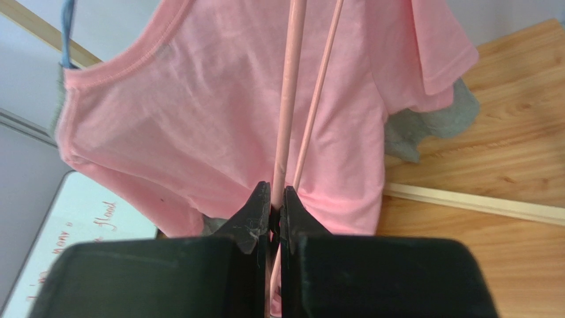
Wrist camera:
Input: Pixel (146, 95) is how far from the camera? Report lengths in cm.
Output: 28.8 cm.
Input: Pixel (499, 32) is how far from the camera? Report lengths in cm.
Output: 48.9 cm.
Input: The wooden bar @ (477, 202) is how far from the camera? Report lengths in cm.
Output: 37.5 cm.
Input: The t-shirt @ (199, 113) is how far from the camera? Report lengths in cm.
Output: 31.2 cm.
Input: Pixel (382, 60) is how far from the camera? Report lengths in cm.
Output: 27.4 cm.
Input: Pixel (148, 226) is how far from the camera? Report lengths in cm.
Output: 74.8 cm.
Input: Given pixel (131, 196) and pixel (242, 17), return the one closer to the camera.
Output: Pixel (242, 17).
Input: Estimate the distance between the camera and pixel (94, 216). Report lengths in cm.
Output: 75.3 cm.
